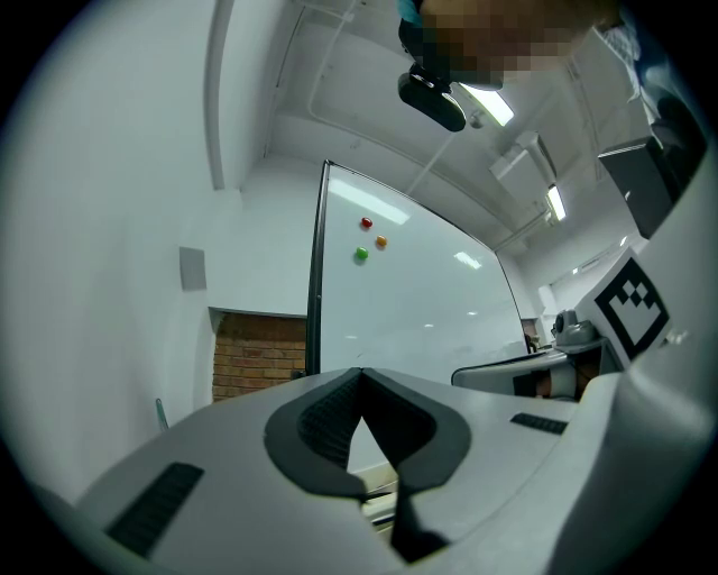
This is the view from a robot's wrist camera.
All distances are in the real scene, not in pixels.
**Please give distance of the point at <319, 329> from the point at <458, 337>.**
14.5 inches

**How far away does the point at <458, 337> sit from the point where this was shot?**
16.0 inches

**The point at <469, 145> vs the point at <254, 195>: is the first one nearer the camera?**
nope

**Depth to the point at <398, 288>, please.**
14.4 inches

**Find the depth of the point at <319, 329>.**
9.8 inches

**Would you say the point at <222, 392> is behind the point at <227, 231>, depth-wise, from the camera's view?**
nope

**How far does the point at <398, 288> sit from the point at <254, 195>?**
53.8 inches

